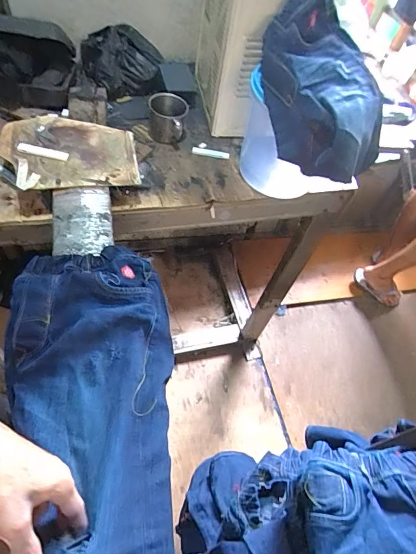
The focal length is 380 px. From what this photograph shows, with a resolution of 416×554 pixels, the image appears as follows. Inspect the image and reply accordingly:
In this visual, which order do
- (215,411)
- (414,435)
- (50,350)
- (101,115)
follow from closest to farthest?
(50,350)
(414,435)
(101,115)
(215,411)

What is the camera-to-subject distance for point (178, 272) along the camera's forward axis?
1643mm

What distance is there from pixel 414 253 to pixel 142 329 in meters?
1.473

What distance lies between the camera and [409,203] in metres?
1.744

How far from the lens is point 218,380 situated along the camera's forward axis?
4.814ft

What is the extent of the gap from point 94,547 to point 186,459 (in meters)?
1.006

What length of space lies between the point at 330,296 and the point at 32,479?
160.7cm

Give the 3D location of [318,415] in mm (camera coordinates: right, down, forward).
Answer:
(428, 537, 1489)

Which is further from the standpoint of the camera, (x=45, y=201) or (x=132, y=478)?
(x=45, y=201)

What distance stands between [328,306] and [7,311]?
1.342m

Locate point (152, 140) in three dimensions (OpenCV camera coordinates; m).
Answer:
(-0.124, -0.308, 0.854)

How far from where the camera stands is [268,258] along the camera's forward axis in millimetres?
1781

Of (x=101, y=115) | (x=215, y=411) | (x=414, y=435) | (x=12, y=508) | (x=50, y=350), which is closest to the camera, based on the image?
(x=12, y=508)

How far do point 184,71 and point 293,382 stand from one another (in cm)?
117.6

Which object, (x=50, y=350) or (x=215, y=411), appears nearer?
(x=50, y=350)

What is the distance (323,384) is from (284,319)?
1.004ft

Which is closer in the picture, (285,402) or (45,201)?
(45,201)

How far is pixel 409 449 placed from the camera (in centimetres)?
65.9

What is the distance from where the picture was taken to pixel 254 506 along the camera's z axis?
76.2 centimetres

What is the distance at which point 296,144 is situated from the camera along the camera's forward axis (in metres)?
0.621

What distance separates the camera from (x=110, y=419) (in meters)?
0.453

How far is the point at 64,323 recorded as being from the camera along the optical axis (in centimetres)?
50.5

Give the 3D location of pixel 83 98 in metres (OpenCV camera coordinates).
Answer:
(-0.276, -0.397, 0.838)
